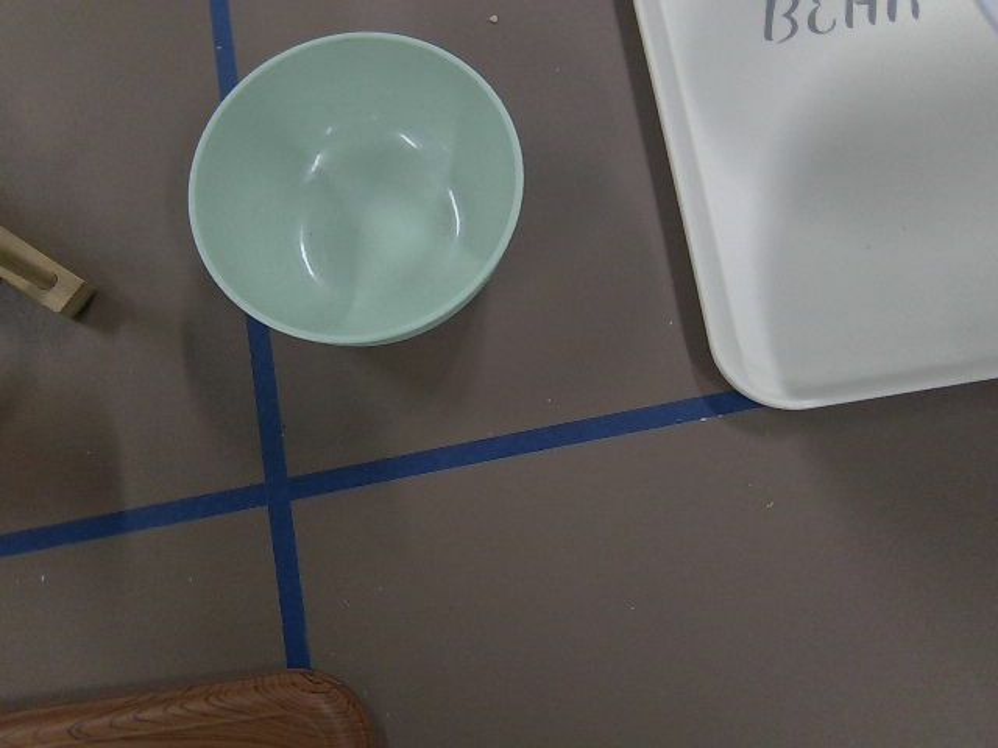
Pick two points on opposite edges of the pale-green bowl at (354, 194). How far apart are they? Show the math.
Physical span ≈ 13.4 cm
Opposite edges: (189, 188), (521, 188)
Apparent span = 521 - 189 = 332 px
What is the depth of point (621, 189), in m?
0.34
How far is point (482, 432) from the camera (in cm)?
32.2
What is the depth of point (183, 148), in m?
0.36
